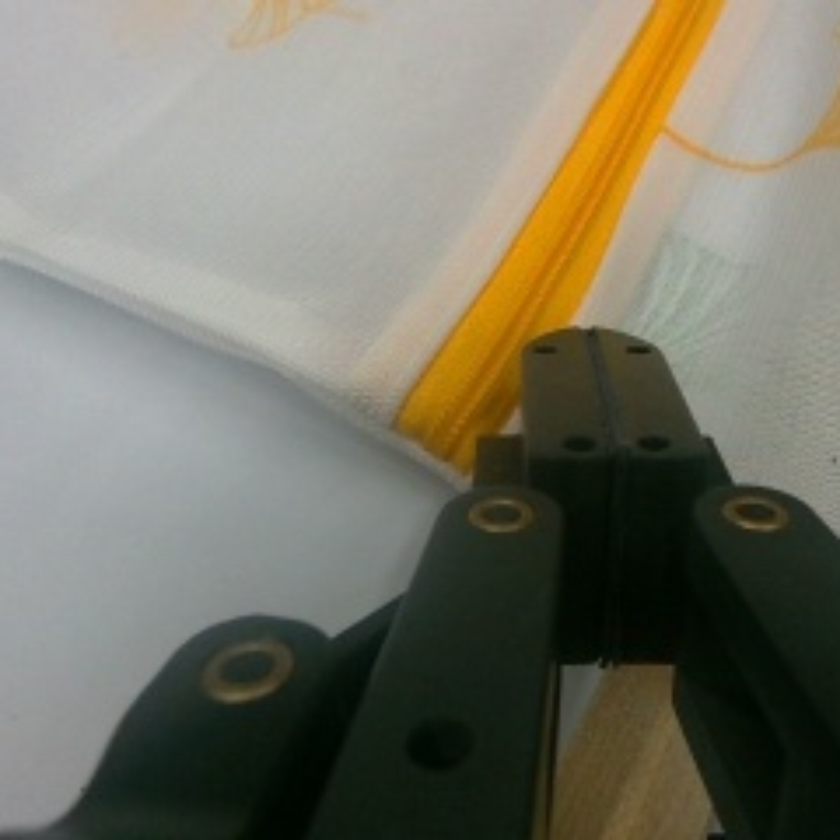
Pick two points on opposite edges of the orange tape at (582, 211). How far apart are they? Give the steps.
Real size ≈ 1.3 cm
Edges: (538, 203), (606, 246)
Size in the image = √((606 - 538)² + (246 - 203)²) = 80 px
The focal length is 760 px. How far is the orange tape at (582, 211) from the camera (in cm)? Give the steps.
Depth = focal length × real size / size in the image = 760 × 1.3 / 80 = 12.3 cm
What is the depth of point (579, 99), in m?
0.133
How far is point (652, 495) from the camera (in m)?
0.080
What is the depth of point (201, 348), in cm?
11.8
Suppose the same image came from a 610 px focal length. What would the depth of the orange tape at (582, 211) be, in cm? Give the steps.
Depth = focal length × real size / size in the image = 610 × 1.3 / 80 = 9.9 cm
